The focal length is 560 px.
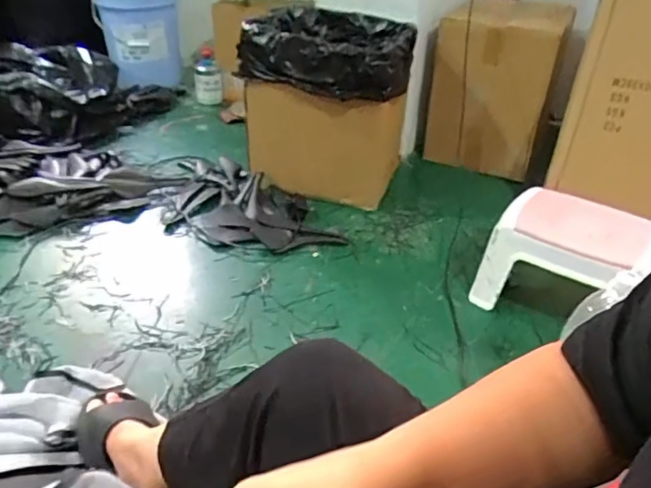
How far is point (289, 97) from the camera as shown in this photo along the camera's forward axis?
1309 millimetres

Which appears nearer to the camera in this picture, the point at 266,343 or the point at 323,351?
the point at 323,351

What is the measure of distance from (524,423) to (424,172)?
143.5cm

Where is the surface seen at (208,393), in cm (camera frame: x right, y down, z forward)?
(-20.5, 26.1, 97.4)

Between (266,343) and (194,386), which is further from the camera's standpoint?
(266,343)

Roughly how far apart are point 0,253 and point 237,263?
0.531 metres

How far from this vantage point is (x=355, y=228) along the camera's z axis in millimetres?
1426

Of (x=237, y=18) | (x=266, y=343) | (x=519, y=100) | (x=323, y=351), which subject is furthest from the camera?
(x=237, y=18)

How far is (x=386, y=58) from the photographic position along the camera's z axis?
125.6 centimetres

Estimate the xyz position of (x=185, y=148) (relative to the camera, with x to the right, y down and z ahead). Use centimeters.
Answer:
(-43.4, -29.9, 172.5)

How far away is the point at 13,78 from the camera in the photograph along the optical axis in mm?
1624

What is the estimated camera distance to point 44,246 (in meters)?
1.291

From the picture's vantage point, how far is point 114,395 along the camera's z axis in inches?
33.70

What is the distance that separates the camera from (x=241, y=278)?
1233 mm

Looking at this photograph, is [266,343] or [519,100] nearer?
[266,343]

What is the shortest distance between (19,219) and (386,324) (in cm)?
90.7

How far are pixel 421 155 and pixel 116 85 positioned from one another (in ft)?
3.629

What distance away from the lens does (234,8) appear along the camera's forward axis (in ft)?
6.311

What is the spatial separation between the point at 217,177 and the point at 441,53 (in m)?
0.703

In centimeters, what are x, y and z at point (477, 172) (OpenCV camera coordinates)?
(46.0, -21.7, 168.4)

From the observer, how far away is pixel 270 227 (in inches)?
54.16

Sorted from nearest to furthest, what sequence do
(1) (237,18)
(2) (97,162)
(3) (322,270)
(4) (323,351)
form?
1. (4) (323,351)
2. (3) (322,270)
3. (2) (97,162)
4. (1) (237,18)

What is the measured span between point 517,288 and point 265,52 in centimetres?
78.7
